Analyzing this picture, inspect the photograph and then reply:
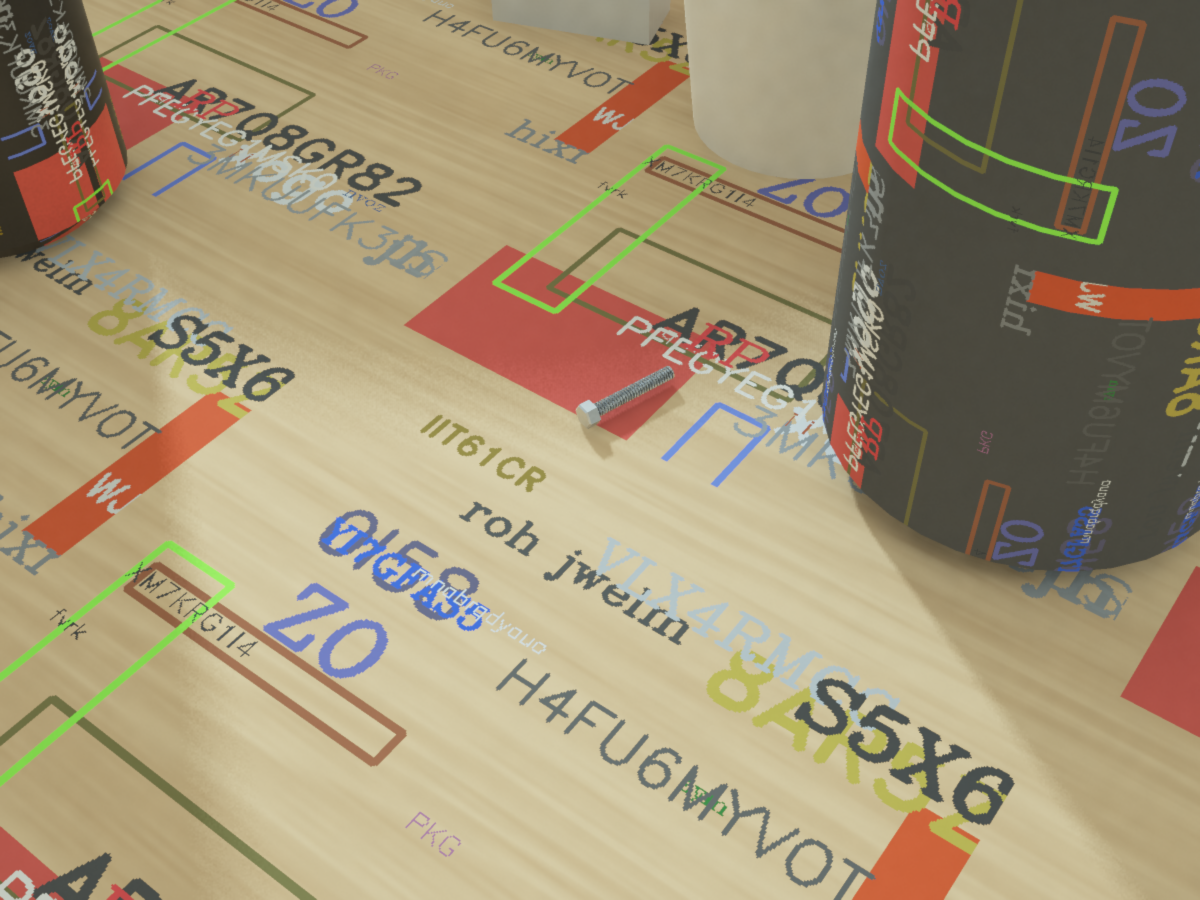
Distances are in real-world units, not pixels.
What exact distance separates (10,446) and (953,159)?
0.619 feet

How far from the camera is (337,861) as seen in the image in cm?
21.3

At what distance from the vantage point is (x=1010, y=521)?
0.779 ft

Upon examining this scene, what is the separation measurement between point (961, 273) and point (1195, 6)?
2.07 inches

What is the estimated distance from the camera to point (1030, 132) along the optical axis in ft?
0.620

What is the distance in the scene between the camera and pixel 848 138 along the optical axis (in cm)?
32.9

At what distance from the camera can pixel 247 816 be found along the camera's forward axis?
21.9cm

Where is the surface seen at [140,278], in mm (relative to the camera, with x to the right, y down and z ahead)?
(-103, -39, 314)

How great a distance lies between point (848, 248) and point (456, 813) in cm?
11.5

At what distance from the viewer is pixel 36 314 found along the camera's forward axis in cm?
30.5

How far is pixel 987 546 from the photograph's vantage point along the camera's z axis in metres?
0.243

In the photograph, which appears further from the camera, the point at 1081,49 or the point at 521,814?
the point at 521,814

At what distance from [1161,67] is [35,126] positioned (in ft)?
0.750

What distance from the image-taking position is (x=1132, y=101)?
17.9cm

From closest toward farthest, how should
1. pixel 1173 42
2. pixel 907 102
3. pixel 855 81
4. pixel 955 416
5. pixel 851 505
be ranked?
pixel 1173 42
pixel 907 102
pixel 955 416
pixel 851 505
pixel 855 81

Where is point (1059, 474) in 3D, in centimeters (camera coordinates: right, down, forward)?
(7.5, 0.4, 22.7)

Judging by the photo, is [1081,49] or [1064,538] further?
[1064,538]
